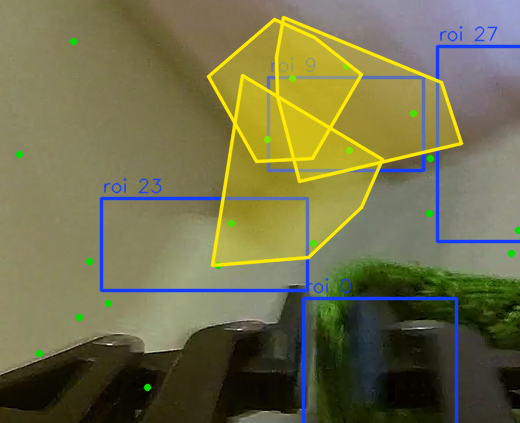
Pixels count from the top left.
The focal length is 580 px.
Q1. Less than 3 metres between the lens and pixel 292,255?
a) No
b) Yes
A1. b)

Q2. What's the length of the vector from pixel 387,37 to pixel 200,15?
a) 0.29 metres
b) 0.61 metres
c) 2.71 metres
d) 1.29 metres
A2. b)

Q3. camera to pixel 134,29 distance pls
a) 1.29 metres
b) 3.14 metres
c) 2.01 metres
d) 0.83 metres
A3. c)

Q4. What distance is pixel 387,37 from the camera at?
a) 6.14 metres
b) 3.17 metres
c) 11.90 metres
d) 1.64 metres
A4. d)

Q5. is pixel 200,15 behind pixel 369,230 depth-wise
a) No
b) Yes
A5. b)

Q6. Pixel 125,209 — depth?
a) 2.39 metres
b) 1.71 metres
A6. b)

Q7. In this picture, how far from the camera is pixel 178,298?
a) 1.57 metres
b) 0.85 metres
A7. a)

